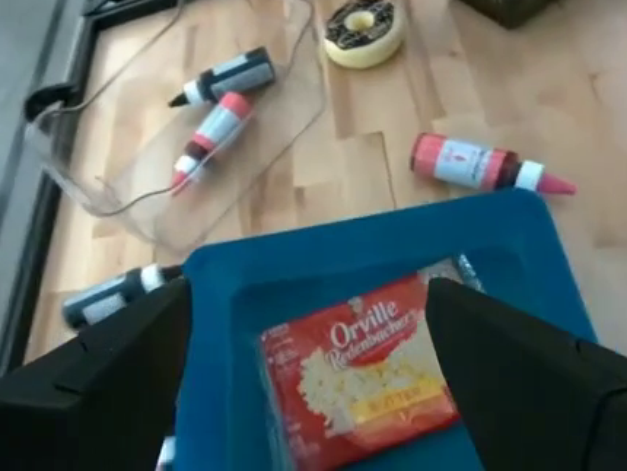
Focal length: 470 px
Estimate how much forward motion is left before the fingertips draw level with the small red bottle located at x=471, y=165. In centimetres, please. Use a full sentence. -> Along the gripper's pointing direction, the small red bottle located at x=471, y=165 lies ahead of the fingertips by 25.8 cm.
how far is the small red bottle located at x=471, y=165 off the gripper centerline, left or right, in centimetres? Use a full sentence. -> The sideways correction needed to align the end effector with the small red bottle located at x=471, y=165 is 14.5 cm to the right.
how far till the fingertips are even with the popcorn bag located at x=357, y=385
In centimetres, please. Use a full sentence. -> The axial distance from the jaws to the popcorn bag located at x=357, y=385 is 17.0 cm.
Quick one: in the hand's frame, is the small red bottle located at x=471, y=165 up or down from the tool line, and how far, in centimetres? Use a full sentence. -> The gripper's vertical error to the small red bottle located at x=471, y=165, expressed in its own frame, is 3.4 cm down.
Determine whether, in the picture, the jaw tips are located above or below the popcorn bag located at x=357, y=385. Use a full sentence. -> The jaw tips appear above the popcorn bag located at x=357, y=385 in the picture.
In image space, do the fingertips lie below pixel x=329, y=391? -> Nope.
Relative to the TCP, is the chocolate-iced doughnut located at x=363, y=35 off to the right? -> yep
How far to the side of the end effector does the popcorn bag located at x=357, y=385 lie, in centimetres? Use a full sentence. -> The left/right gap between the gripper fingers and the popcorn bag located at x=357, y=385 measures 5.1 cm to the right.
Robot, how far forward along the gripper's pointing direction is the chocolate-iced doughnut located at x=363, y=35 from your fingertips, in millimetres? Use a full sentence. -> To be level with the chocolate-iced doughnut located at x=363, y=35, the gripper must still advance 401 mm.
